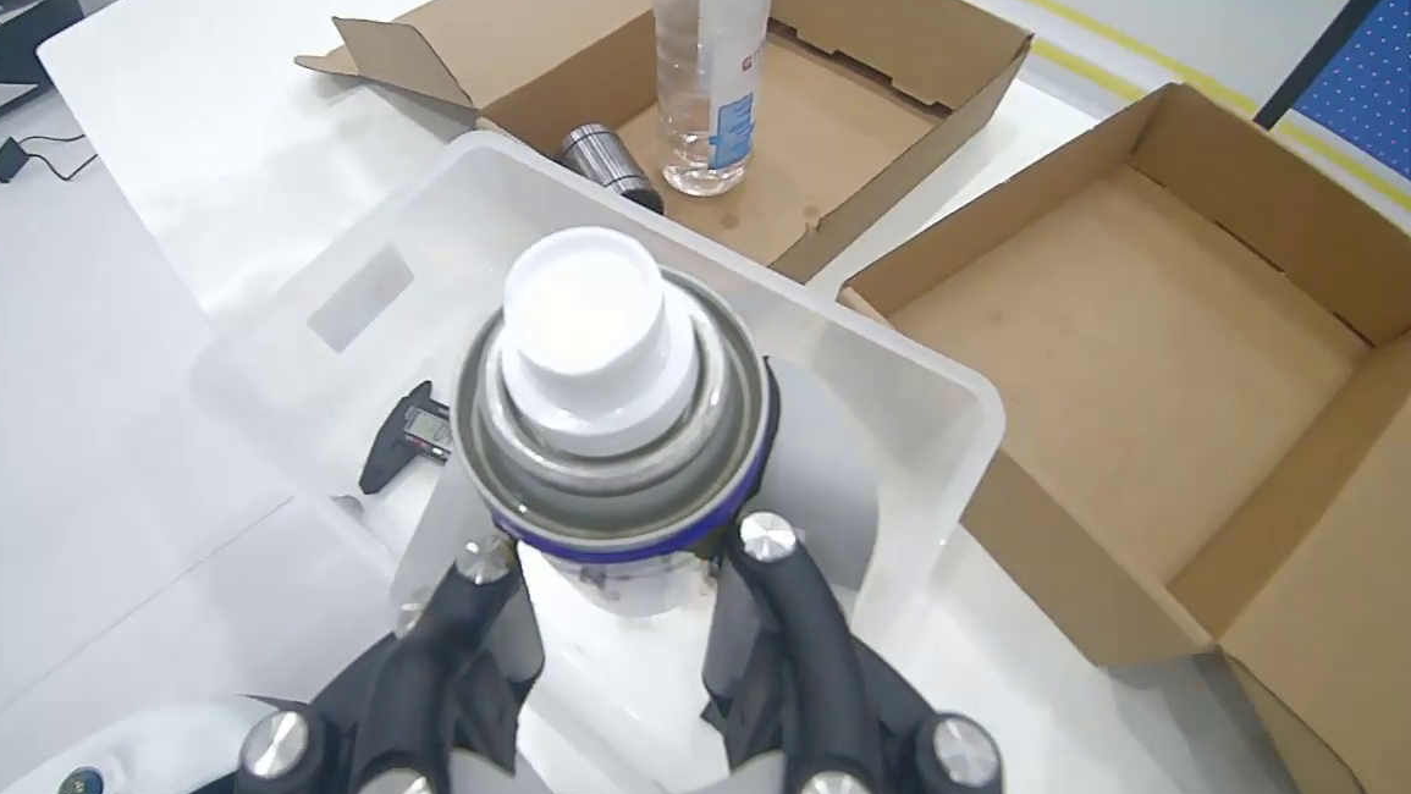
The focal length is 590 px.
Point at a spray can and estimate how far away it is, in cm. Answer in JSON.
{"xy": [604, 412], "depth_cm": 6.8}
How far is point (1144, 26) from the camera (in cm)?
162.0
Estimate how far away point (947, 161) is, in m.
0.422
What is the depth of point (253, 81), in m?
0.516
